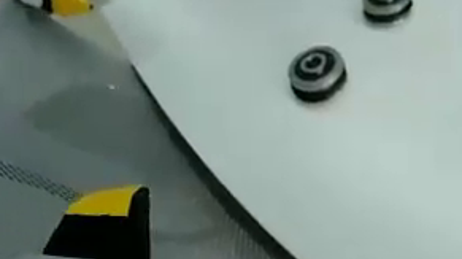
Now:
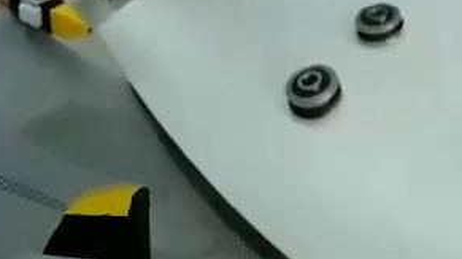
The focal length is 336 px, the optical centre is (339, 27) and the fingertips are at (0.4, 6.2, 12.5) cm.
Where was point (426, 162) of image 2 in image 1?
[432, 150]
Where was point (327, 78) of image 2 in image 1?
[332, 60]
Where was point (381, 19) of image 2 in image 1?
[389, 0]
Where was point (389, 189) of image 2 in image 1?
[393, 178]
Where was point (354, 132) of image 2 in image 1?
[359, 116]
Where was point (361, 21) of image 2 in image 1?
[368, 1]
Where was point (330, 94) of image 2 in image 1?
[335, 78]
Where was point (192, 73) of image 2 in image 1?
[195, 55]
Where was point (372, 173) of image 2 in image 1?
[376, 161]
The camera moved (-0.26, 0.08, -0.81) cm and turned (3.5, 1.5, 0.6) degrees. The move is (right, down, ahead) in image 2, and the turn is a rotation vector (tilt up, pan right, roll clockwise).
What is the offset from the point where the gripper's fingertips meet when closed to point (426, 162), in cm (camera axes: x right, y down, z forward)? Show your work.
Same point in image 1: (432, 150)
Lens distortion: too large to triangulate
Estimated depth ≈ 19.4 cm
Right of the camera ≈ 5.4 cm
Down from the camera ≈ 8.5 cm
From the fingertips = (right, down, depth) - fingertips = (5.4, 8.5, 19.4) - (0.4, 6.2, 12.5) = (5.0, 2.3, 6.9) cm
Is that point where the fingertips would close? no
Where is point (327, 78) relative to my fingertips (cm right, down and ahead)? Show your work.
Same point in image 1: (332, 60)
Lens distortion: small
With the camera's turn undone = (332, 60) rotated by (-3.5, -1.5, -0.6) degrees = (324, 81)
Disparity in x = 324 - 327 = -3 px, too small to triangulate
Estimated depth ≈ 25.0 cm
Right of the camera = (x - centre x) * depth / focal length = (327 - 339) * 25.0 / 336 = -0.9 cm
Down from the camera = (y - centre y) * depth / focal length = (78 - 27) * 25.0 / 336 = 3.8 cm
From the fingertips = (right, down, depth) - fingertips = (-0.9, 3.8, 25.0) - (0.4, 6.2, 12.5) = (-1.3, -2.4, 12.5) cm
Is that point where the fingertips would close? no
